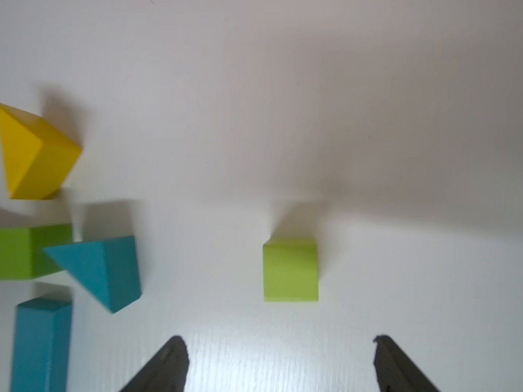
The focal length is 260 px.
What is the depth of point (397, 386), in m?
0.079
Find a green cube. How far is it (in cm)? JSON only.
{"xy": [18, 259], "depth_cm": 15.7}
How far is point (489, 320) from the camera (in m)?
0.163
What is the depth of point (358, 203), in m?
0.169
